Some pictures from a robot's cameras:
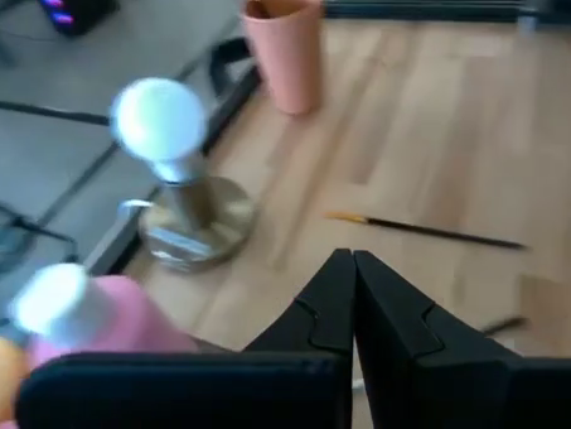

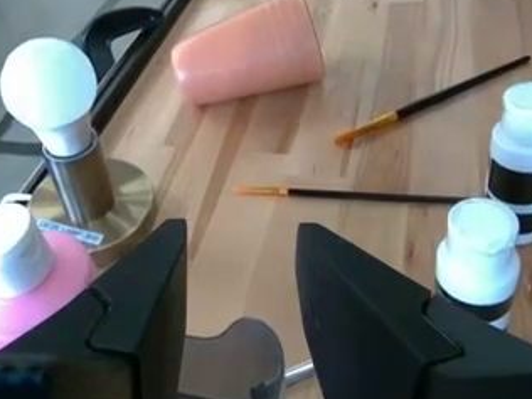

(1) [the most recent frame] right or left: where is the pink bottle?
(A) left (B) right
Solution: A
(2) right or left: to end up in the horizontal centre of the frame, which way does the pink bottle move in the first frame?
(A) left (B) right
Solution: B
